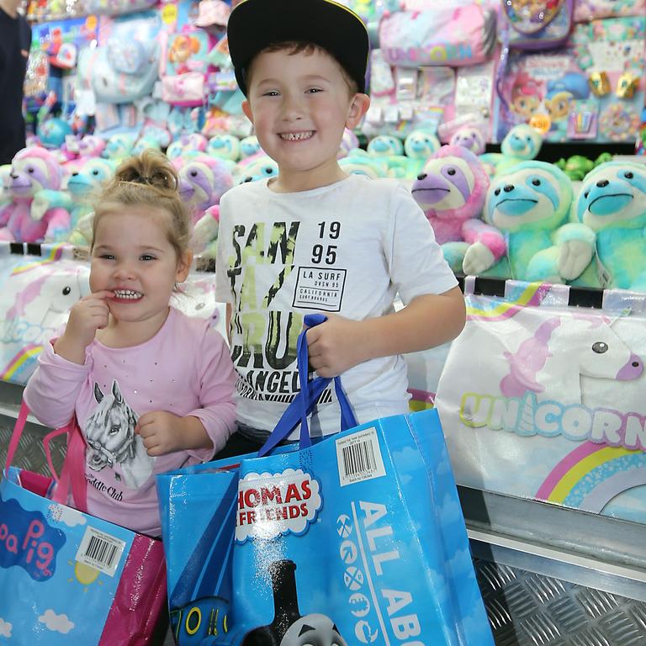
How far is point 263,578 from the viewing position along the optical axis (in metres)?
0.69

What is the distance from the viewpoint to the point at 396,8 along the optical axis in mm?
2727

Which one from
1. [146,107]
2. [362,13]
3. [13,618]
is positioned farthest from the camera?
[146,107]

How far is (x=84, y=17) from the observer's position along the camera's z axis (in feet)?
12.8

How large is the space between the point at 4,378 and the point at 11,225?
0.88 m

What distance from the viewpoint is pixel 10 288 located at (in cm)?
198

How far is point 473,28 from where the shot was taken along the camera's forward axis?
99.4 inches

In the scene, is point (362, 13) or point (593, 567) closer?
point (593, 567)

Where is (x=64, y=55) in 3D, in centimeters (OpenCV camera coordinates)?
(-159, -164, 391)

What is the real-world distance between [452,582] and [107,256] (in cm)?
67

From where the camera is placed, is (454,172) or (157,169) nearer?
(157,169)

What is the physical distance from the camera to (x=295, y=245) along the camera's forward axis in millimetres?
896

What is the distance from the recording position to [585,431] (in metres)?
1.18

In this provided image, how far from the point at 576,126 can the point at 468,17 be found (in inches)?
24.6

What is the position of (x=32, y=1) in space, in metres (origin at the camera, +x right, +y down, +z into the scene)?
(-1.87, -2.07, 4.11)

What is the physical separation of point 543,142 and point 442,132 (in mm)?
414

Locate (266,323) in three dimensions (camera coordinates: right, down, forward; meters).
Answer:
(-0.08, 0.00, 0.90)

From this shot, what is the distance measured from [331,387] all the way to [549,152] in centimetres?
197

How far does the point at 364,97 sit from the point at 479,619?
696 millimetres

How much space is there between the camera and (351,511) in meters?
0.66

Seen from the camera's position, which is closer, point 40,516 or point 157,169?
point 40,516

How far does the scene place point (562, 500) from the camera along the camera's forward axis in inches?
45.7

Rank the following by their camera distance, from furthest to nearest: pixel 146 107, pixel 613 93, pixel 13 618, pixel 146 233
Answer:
pixel 146 107 → pixel 613 93 → pixel 146 233 → pixel 13 618
